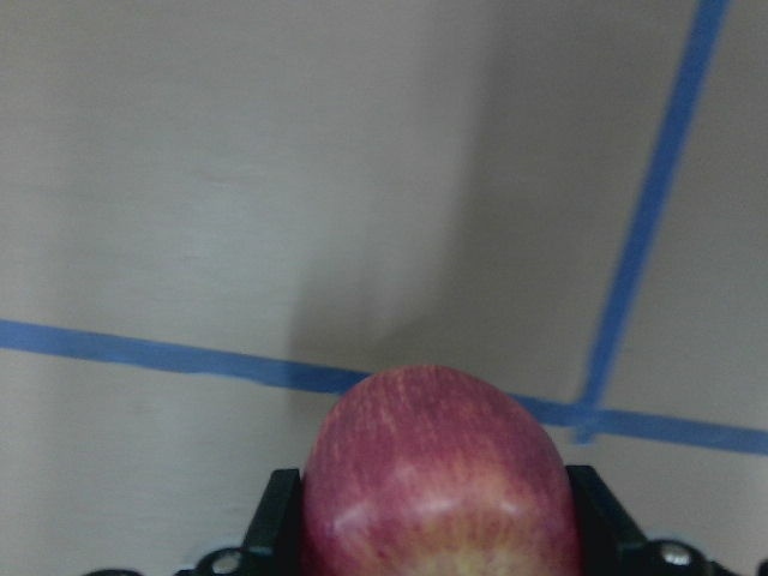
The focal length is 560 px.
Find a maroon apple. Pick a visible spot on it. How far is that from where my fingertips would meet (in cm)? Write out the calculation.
Where the fingertips would meet: pixel (430, 489), depth ≈ 16.0 cm
Maroon apple: pixel (433, 477), depth ≈ 12.3 cm
Ahead = object depth - fingertip depth = 12.3 - 16.0 = -3.7 cm
Right of the fingertips ≈ -0.2 cm
Down from the fingertips ≈ -1.6 cm
Total distance = √(ahead² + right² + down²) = √((-3.7)² + (-0.2)² + (-1.6)²) = 4.0 cm
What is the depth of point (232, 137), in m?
0.191
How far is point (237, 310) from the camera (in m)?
0.203
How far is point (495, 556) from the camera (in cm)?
12.1
